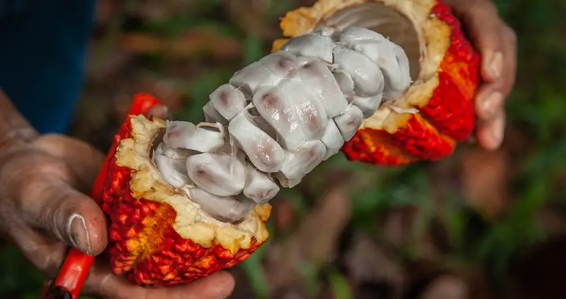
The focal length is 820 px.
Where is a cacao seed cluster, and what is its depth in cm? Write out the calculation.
Pixel: (281, 119)
Edge pixels: (175, 187), (397, 45)
Size in the image = sqrt((397 - 175)^2 + (187 - 45)^2) = 264 px
Actual size: about 12.6 cm
Depth = focal length * actual size / size in the image = 820 * 12.6 / 264 = 39.1 cm
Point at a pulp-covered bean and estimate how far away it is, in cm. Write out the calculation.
Pixel: (217, 173)
Edge pixels: (186, 165), (245, 180)
Size in the image = sqrt((245 - 186)^2 + (180 - 165)^2) = 61 px
Actual size: about 2.9 cm
Depth = focal length * actual size / size in the image = 820 * 2.9 / 61 = 39.0 cm
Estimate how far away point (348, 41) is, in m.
0.416
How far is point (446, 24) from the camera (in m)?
0.456
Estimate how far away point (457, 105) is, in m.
0.463
